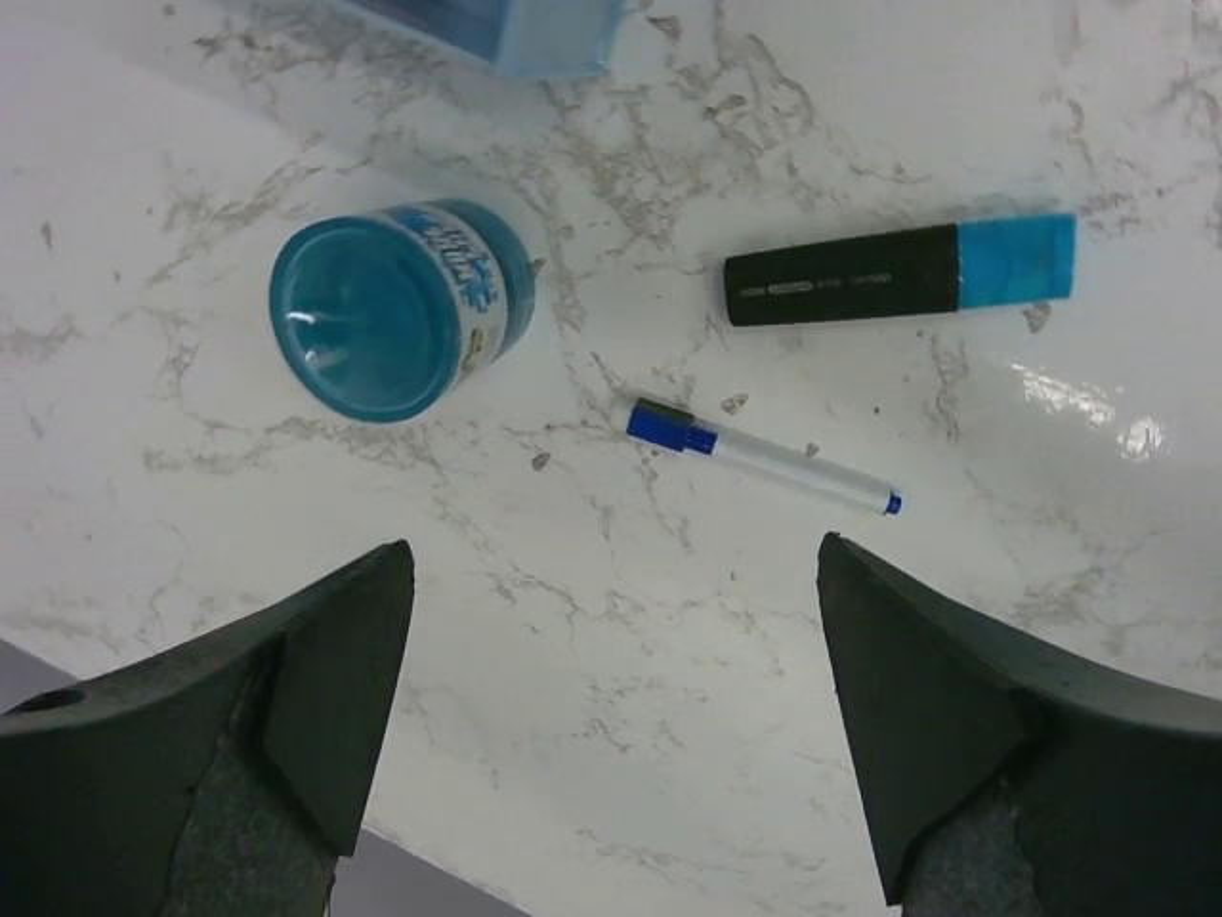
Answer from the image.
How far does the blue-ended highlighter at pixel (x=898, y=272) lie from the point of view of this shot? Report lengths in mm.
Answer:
It's roughly 233 mm from the lens.
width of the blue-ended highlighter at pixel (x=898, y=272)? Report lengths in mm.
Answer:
That'd be about 26 mm.
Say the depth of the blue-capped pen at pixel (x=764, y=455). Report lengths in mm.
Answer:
Looks like 285 mm.
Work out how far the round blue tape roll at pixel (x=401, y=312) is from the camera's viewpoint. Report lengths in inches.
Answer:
The round blue tape roll at pixel (x=401, y=312) sits about 8.8 in away.
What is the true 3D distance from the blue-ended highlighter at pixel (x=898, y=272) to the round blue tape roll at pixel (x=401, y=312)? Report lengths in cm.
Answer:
Just about 15.3 cm.
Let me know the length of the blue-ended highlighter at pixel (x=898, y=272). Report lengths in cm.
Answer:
close to 10.4 cm
